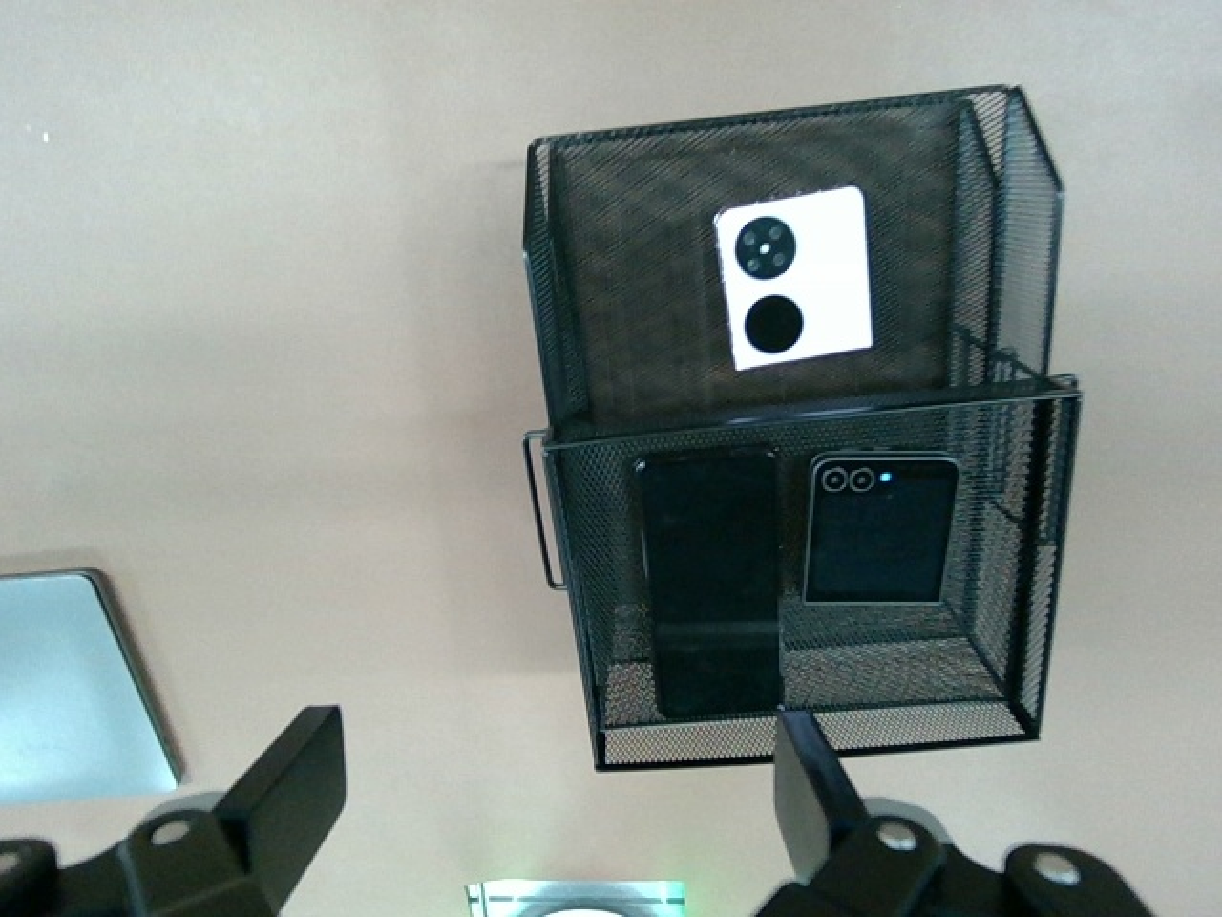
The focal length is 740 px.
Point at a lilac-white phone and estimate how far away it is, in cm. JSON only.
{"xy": [793, 279], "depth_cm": 38.3}
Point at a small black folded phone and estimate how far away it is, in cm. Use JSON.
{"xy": [877, 528], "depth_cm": 37.2}
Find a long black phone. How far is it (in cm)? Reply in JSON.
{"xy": [707, 579], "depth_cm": 39.3}
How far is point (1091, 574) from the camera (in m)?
0.532
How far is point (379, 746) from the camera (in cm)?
60.9
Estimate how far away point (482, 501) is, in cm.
52.5
